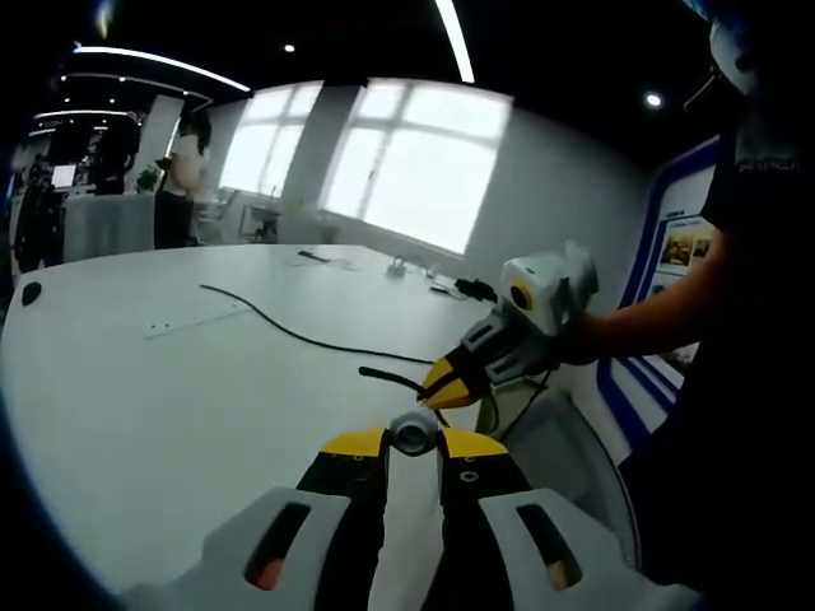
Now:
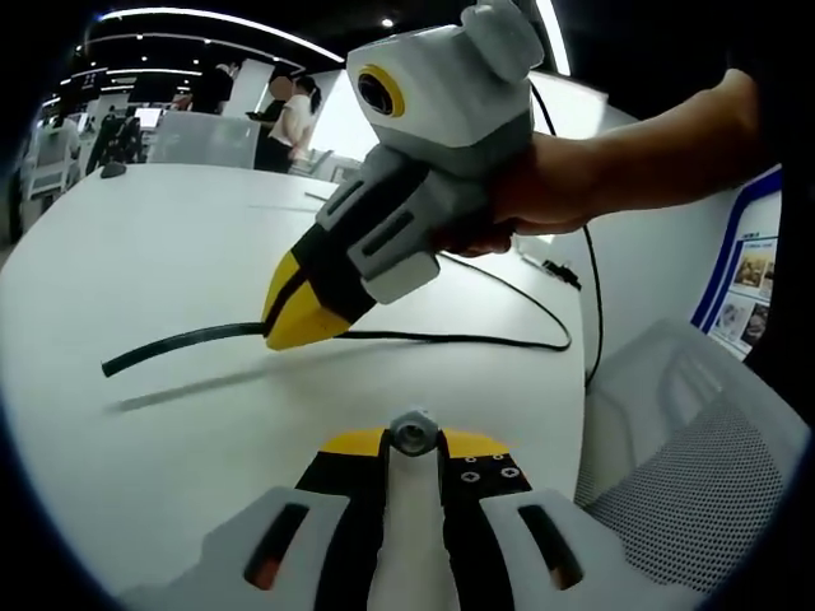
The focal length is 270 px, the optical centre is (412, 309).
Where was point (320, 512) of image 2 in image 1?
on the gripper
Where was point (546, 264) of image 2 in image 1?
[459, 283]
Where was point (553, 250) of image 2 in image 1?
[464, 264]
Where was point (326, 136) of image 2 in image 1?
[235, 173]
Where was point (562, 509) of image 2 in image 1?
on the gripper
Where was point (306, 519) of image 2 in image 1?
on the gripper
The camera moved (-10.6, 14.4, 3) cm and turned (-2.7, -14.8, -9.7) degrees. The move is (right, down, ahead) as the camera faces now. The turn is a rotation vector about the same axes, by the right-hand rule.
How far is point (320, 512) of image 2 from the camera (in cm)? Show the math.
Match in image 1: it moves with the camera, so can't triangulate
Estimated depth ≈ 4.9 cm
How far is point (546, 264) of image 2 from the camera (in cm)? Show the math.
Match in image 1: (459, 283)
Lens distortion: too large to triangulate
Estimated depth ≈ 159.1 cm
